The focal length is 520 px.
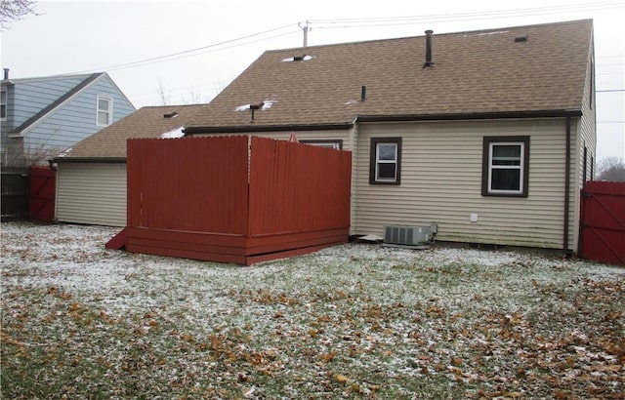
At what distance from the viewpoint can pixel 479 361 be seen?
4758 millimetres

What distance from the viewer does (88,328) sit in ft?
18.3

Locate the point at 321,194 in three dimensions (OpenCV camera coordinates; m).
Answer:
(0.22, -0.13, 12.34)

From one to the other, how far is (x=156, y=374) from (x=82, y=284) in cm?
392

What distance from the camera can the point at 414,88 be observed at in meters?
14.0

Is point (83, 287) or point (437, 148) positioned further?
point (437, 148)

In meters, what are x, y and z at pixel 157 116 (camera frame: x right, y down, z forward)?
(-6.14, -3.31, 20.72)

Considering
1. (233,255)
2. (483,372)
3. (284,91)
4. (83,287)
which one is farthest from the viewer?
(284,91)

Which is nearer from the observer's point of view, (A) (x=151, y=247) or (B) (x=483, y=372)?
(B) (x=483, y=372)

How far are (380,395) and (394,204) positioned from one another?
9621 mm

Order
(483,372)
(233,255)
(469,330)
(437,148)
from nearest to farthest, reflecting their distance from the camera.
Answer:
(483,372), (469,330), (233,255), (437,148)

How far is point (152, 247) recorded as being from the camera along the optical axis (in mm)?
11039

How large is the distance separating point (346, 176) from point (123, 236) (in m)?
5.55

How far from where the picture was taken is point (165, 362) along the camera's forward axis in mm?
4684

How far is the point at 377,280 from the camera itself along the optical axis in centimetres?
844

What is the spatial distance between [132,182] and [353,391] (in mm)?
8553

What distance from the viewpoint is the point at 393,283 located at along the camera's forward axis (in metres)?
8.22

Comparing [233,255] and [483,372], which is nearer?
[483,372]

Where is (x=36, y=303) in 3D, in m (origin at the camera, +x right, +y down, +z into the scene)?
(-3.47, 1.31, 6.58)

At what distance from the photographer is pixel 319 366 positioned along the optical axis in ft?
15.2

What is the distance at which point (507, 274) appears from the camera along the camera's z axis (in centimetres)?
907

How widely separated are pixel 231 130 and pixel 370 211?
15.1 feet

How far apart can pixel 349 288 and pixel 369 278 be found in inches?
34.2
